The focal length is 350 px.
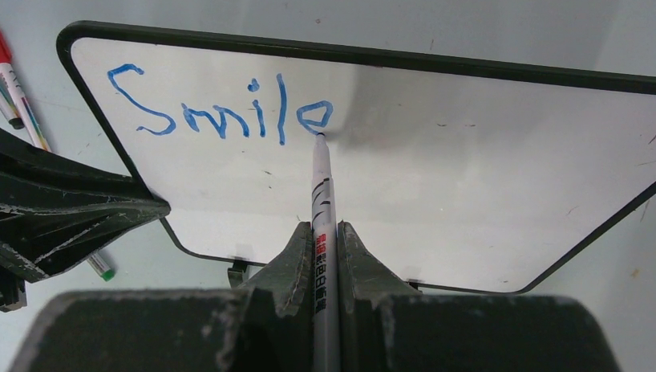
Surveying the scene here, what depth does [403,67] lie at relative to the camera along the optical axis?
0.148 meters

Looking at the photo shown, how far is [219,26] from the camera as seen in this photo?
321 millimetres

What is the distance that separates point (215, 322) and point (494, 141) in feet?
0.564

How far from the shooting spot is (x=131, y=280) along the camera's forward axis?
0.334 metres

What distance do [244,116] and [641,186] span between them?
0.697 feet

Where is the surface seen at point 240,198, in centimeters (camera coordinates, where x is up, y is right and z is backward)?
(-0.8, -6.0, -23.4)

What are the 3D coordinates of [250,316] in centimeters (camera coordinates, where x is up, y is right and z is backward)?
(-1.2, -0.7, -3.3)

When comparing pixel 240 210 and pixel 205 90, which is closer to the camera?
pixel 205 90

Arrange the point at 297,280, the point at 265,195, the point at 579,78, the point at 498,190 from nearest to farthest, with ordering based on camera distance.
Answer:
the point at 297,280
the point at 579,78
the point at 498,190
the point at 265,195

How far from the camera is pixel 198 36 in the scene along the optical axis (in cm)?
14.9

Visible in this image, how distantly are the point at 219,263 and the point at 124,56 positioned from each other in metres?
0.216

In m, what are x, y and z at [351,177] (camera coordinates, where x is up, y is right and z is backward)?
(0.005, 0.014, -0.206)

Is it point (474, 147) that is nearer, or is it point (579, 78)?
point (579, 78)

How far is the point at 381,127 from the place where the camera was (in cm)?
17.4

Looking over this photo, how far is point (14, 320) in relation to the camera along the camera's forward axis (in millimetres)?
341

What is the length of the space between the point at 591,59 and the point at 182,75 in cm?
34.2

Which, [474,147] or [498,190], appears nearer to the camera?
[474,147]

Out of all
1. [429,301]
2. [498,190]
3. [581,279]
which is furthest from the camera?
[581,279]

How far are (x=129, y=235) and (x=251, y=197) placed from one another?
178mm

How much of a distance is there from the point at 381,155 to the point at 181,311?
164 mm

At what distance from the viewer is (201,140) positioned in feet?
0.640

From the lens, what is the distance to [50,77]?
0.332 metres

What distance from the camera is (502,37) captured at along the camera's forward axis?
0.310 m
